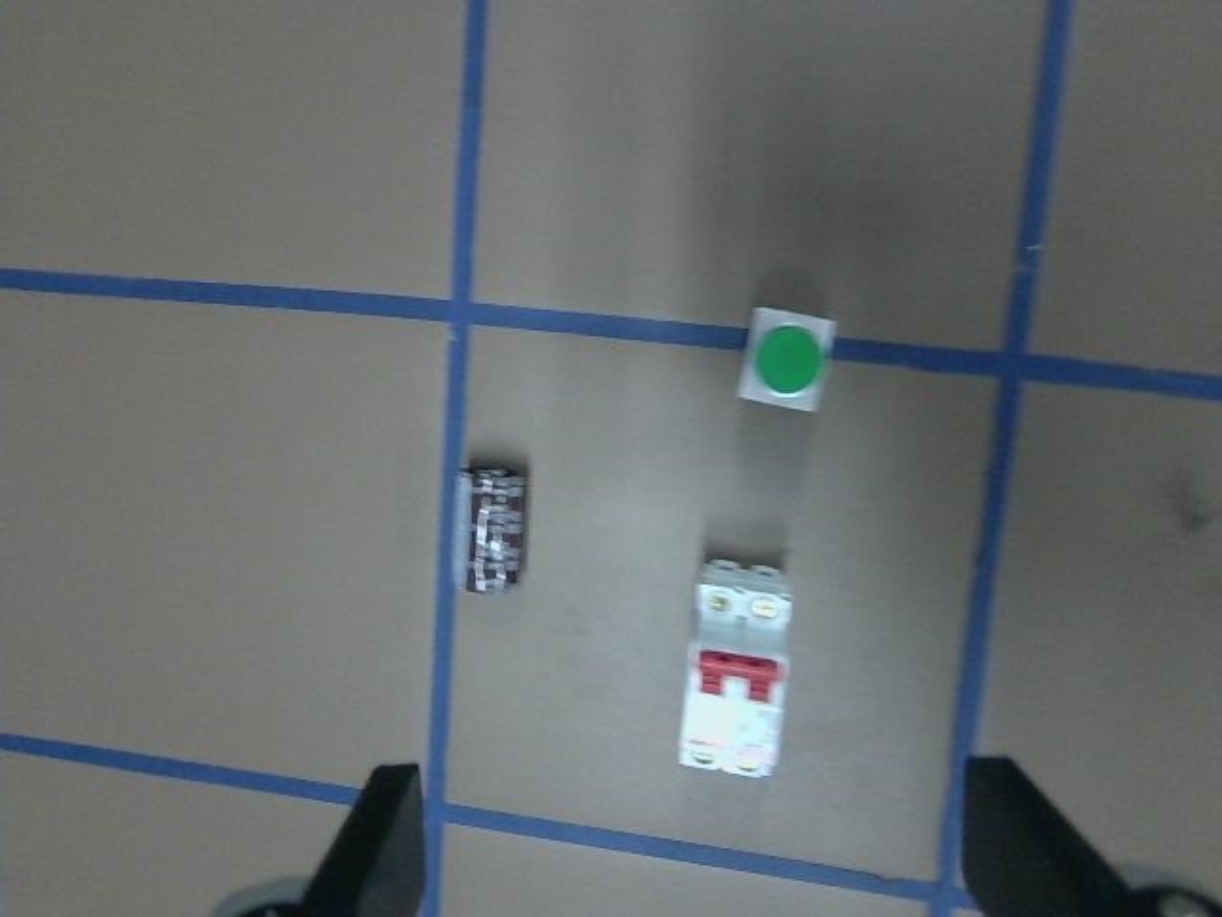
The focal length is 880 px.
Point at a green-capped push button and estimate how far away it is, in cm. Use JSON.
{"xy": [787, 358], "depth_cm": 34.6}
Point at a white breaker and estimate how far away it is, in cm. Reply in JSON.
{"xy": [736, 654], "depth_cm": 35.2}
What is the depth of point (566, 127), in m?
0.376
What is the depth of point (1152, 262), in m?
0.352
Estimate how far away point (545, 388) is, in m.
0.391
